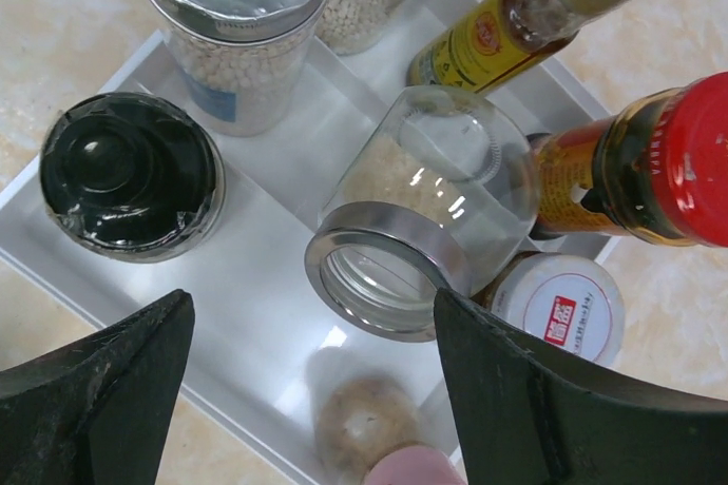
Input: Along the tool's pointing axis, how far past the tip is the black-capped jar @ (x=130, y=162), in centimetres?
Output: 1.2cm ahead.
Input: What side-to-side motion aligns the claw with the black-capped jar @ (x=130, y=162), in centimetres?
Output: Estimate: 4.8cm to the left.
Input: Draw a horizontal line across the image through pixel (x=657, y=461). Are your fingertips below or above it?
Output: The fingertips appear above pixel (x=657, y=461) in the image.
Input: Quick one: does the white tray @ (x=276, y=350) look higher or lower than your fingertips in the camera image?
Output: In the camera image, the white tray @ (x=276, y=350) appears lower than the fingertips.
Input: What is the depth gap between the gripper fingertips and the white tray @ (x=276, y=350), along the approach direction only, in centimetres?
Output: Roughly 4.4cm.
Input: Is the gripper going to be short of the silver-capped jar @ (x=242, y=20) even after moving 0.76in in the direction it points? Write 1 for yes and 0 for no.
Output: 1
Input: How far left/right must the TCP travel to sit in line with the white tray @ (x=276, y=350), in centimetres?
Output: Maybe 2.5cm to the left.
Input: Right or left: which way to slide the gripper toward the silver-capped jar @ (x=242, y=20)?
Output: Should be left.
